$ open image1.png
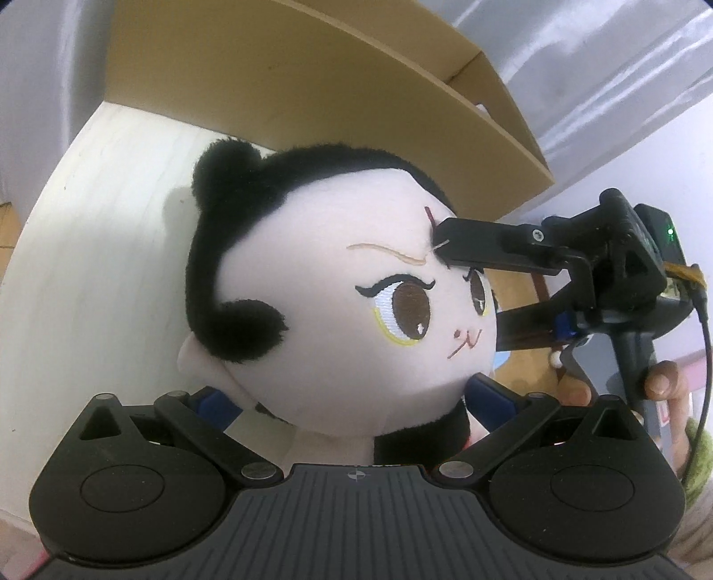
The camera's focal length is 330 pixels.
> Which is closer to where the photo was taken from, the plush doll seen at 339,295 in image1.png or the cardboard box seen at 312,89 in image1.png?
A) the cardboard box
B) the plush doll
B)
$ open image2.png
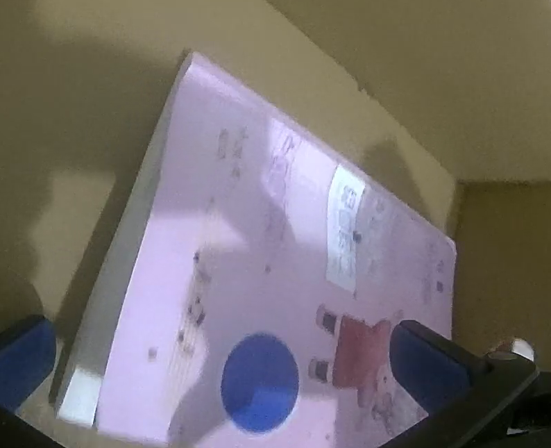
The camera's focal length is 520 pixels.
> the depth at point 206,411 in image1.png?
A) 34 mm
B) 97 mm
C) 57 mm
B)
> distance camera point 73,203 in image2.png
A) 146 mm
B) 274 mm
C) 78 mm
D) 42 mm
A)
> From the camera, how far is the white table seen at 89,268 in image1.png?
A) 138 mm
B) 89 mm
A)
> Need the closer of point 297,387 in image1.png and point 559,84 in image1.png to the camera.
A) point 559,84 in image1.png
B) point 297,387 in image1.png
B)
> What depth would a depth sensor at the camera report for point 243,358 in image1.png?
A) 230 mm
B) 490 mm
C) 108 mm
C)
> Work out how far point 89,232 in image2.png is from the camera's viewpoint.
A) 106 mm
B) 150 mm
B)
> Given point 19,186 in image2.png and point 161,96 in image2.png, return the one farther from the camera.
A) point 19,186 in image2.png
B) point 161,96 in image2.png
B)
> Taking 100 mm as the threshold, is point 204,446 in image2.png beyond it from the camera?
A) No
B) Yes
B)
